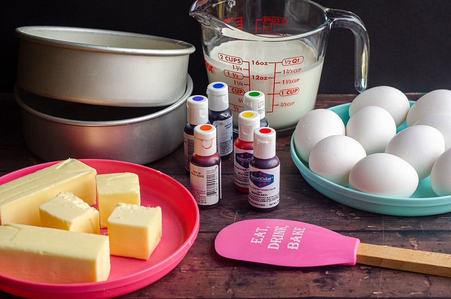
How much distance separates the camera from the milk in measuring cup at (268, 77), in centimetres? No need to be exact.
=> It's about 72 cm away.
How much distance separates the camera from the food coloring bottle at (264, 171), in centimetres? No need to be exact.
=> It's about 61 cm away.
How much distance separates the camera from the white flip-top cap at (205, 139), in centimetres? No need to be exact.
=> It's about 61 cm away.
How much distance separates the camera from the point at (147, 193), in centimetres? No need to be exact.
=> It's about 67 cm away.
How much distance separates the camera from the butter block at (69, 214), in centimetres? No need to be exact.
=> It's about 57 cm away.
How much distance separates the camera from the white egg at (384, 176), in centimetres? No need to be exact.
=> It's about 61 cm away.
